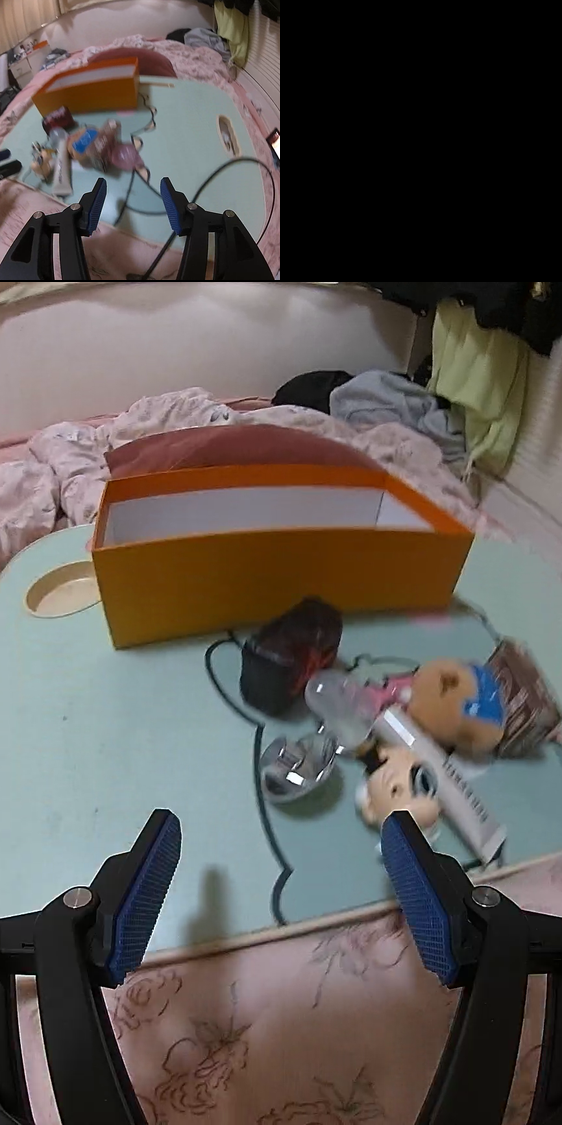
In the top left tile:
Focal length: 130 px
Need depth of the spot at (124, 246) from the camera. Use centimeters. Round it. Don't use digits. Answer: ten centimetres
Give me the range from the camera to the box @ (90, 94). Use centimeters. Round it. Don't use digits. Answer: twenty-two centimetres
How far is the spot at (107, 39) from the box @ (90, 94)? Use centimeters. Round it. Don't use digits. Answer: one hundred thirty-three centimetres
